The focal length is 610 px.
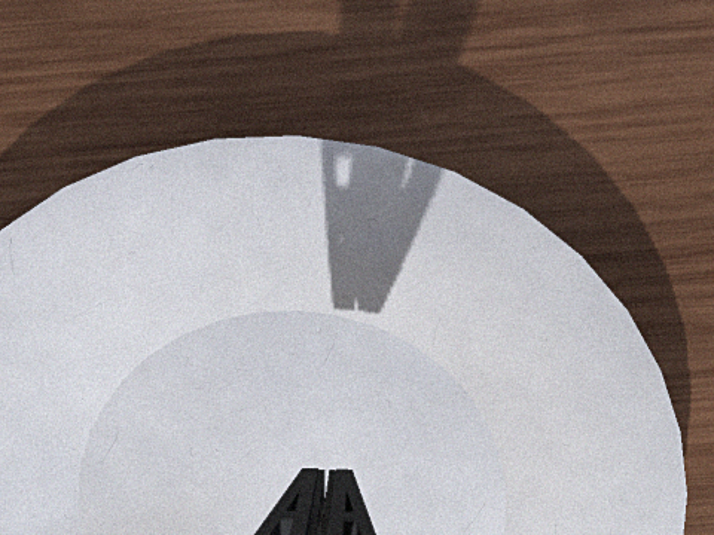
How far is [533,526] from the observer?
0.190 metres

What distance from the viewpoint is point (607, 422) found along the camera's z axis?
0.571 feet

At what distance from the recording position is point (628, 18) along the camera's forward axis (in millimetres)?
161

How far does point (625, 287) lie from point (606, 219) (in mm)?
22

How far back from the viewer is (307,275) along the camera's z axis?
170mm

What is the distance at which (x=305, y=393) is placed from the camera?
0.183 meters

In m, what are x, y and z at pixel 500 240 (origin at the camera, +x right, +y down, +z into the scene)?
(0.038, -0.007, 0.160)

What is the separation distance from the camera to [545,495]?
186mm

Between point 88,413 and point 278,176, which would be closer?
point 278,176

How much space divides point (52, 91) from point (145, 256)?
0.169ft

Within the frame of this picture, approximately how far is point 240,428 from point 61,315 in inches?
2.37

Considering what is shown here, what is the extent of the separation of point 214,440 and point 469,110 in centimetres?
12.3

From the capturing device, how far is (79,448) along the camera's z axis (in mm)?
187

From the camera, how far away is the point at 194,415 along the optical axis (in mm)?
185

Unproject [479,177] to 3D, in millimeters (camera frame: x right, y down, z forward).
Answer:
(35, -25, 172)

